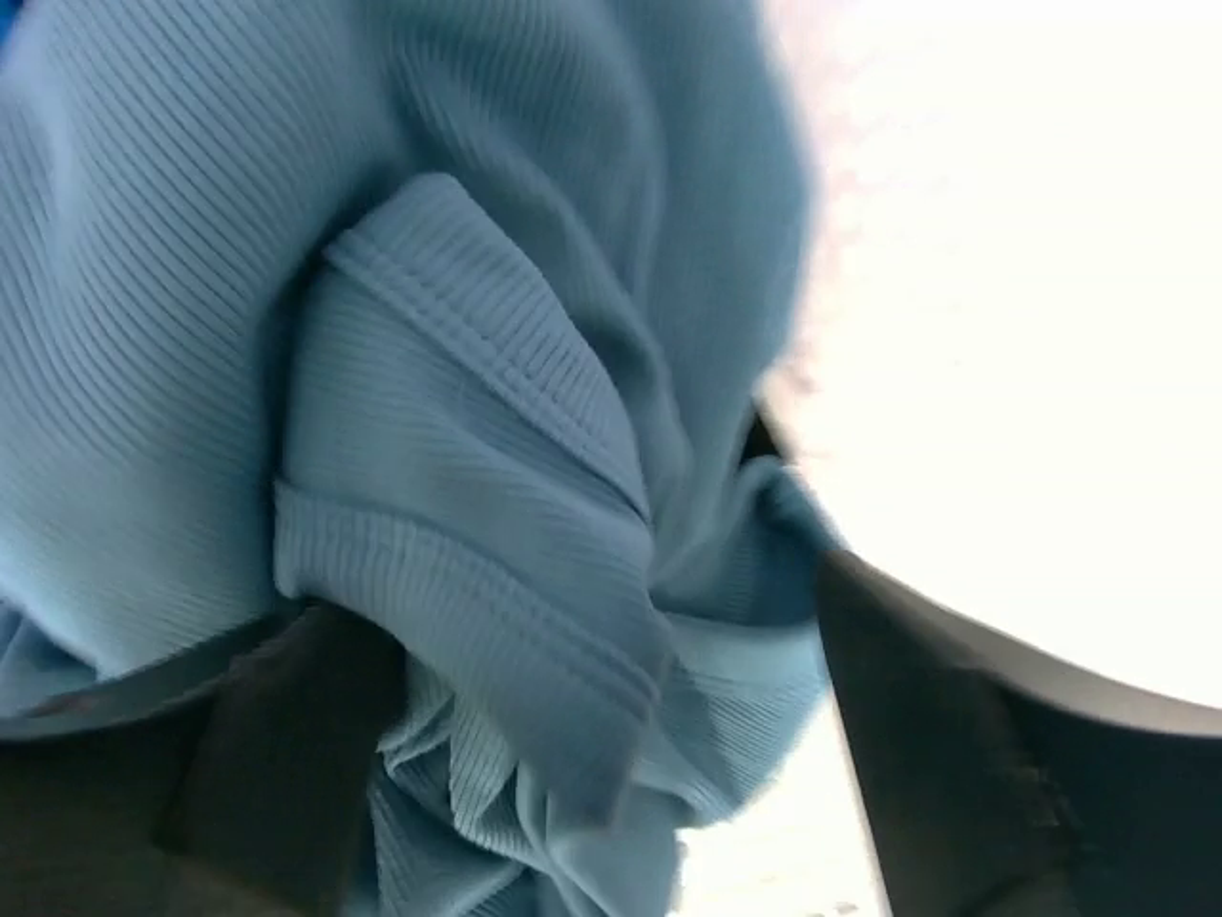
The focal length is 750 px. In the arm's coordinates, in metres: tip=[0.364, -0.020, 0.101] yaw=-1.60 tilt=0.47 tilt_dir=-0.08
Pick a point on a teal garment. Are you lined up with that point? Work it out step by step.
Teal garment: at (396, 297)
Spot straight below the gripper: (609, 564)
Error right in the picture ≈ -0.029 m
Error up in the picture ≈ 0.058 m
Picture right, in the arm's axes = (cos(yaw), sin(yaw)) = (cos(-1.60), sin(-1.60)) = (-0.029, -1.000)
Picture up, in the arm's axes = (-sin(yaw), cos(yaw)) = (1.000, -0.029)
Move = error right × picture right + error up × picture up = -0.029 × (-0.029, -1.000) + 0.058 × (1.000, -0.029) = (0.059, 0.027) m
Goal = tip + move = (0.364, -0.020) + (0.059, 0.027) = (0.423, 0.007) m
Length of the move = √(0.059² + 0.027²) = 0.065 m
Lined up (within 0.02 m)? 0.065 ≥ 0.02, so no
